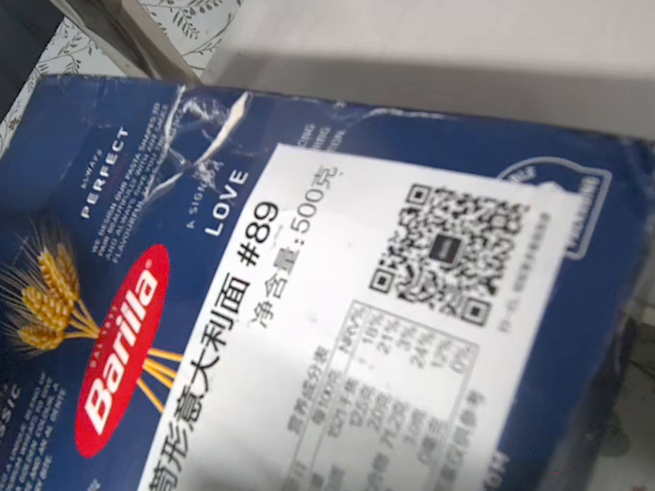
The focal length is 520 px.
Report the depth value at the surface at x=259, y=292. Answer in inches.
Around 4.2 in
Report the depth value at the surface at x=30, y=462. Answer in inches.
Around 4.9 in
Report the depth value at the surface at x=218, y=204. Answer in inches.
Around 4.7 in
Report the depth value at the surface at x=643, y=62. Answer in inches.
Around 8.1 in
